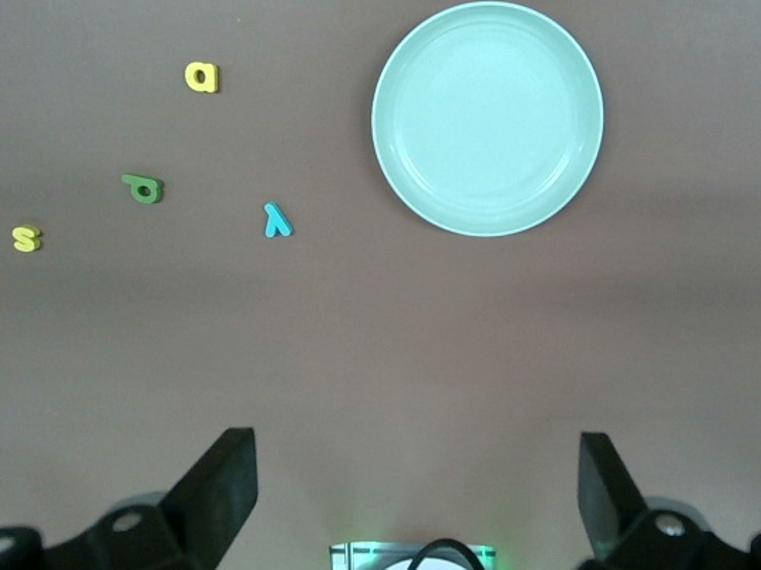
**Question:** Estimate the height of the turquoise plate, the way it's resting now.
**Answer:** It stands 22 mm high.

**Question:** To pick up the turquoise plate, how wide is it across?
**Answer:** Around 197 mm across.

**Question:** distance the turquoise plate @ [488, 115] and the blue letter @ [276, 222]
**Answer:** Best guess: 221 mm.

